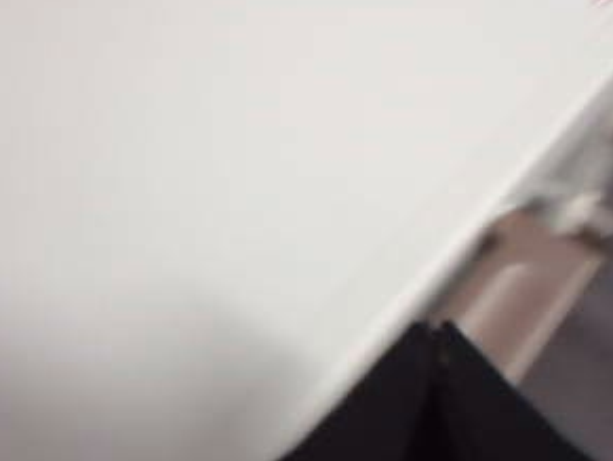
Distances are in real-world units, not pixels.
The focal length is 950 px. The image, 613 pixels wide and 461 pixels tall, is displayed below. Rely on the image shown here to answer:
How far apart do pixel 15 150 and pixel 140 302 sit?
1.93 inches

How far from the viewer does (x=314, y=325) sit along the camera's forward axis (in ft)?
0.658

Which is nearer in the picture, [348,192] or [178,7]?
[348,192]

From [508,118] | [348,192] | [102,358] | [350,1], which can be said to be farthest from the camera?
[350,1]

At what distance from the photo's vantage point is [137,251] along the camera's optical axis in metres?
0.208

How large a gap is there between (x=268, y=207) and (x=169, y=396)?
0.166ft

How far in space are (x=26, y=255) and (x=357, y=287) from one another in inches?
2.65

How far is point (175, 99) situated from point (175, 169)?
0.023 metres

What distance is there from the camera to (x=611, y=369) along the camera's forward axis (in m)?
0.444

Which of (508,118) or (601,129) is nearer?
(508,118)

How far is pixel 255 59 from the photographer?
0.816ft

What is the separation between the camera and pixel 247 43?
252 mm

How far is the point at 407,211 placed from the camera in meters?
0.223

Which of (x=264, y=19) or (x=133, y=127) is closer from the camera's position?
(x=133, y=127)

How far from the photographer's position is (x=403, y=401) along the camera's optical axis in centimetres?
10.6

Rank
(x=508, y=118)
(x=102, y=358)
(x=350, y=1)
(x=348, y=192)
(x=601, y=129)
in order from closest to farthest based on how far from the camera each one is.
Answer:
(x=102, y=358)
(x=348, y=192)
(x=508, y=118)
(x=350, y=1)
(x=601, y=129)

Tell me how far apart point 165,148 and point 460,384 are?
13.3 cm

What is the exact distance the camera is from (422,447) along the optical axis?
109 mm

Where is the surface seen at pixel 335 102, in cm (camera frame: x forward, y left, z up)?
(24.2, -0.7, 3.3)

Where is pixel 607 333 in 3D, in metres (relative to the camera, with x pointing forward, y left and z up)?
(0.457, -0.146, -0.051)

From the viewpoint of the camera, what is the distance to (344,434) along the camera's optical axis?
9.9 cm

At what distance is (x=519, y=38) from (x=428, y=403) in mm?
183

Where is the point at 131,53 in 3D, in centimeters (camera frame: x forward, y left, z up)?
(24.4, 4.3, 4.4)
